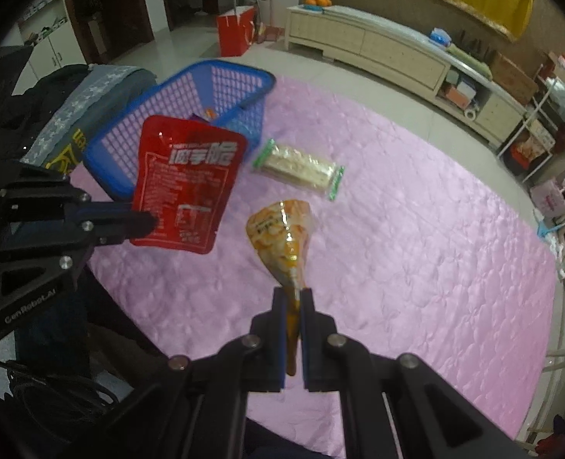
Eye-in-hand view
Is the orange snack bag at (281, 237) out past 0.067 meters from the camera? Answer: Yes.
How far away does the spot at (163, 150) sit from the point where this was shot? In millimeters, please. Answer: 115 millimeters.
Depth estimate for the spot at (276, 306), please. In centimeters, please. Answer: 10.1 centimeters.
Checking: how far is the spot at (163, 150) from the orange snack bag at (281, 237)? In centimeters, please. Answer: 8.2 centimeters.
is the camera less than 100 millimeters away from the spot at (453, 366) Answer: No.
